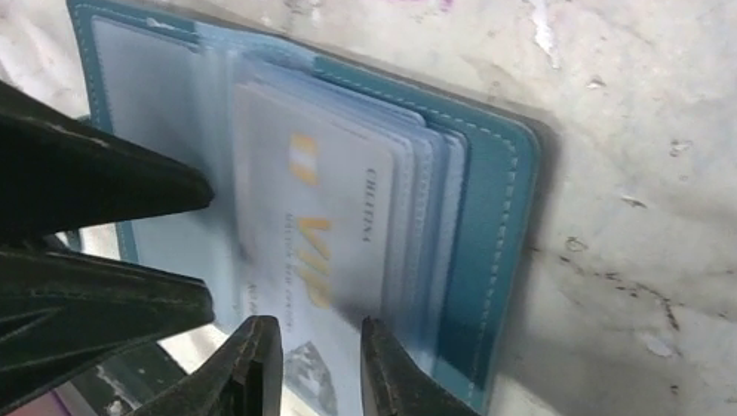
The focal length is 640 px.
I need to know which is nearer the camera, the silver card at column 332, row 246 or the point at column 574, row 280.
point at column 574, row 280
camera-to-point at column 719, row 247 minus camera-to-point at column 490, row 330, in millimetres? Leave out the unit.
-31
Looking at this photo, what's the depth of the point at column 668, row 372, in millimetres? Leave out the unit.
118
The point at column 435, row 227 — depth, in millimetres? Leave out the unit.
135
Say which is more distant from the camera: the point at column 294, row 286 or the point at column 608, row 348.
point at column 294, row 286
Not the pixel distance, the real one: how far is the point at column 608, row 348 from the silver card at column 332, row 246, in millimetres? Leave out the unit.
65
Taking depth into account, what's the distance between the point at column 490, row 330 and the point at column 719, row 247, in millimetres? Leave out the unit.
48
